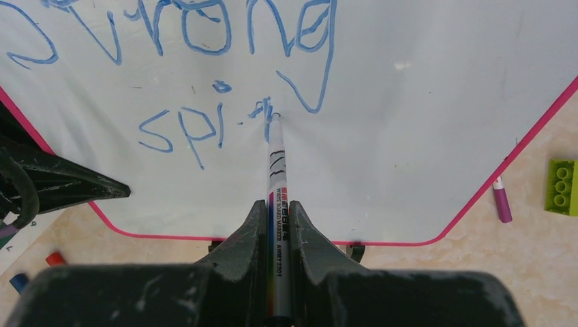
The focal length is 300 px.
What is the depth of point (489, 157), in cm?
21.4
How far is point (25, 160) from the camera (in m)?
0.206
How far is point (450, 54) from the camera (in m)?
0.156
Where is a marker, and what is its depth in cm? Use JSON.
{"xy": [504, 214], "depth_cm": 34.4}
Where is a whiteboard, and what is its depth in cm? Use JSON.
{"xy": [408, 85], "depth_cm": 17.1}
